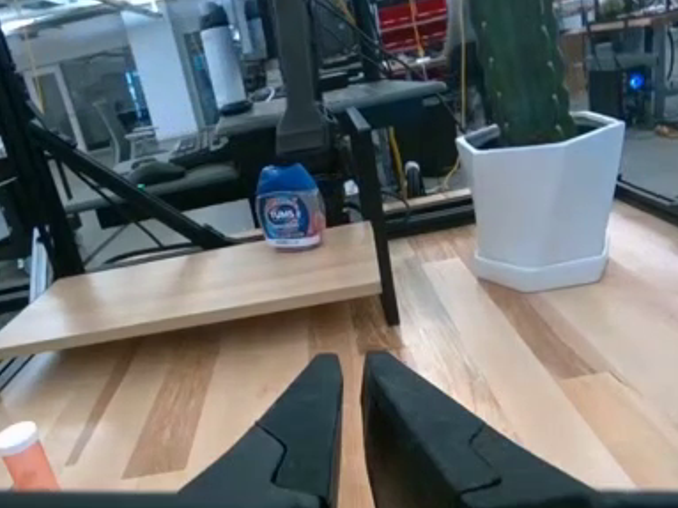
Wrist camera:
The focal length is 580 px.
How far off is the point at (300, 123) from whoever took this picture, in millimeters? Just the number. 701
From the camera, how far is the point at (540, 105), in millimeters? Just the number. 521
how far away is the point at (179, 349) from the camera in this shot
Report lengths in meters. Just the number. 0.601
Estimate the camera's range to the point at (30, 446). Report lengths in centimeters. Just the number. 35.2
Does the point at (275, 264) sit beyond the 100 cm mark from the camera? no
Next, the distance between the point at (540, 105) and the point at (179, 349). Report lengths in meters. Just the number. 0.426
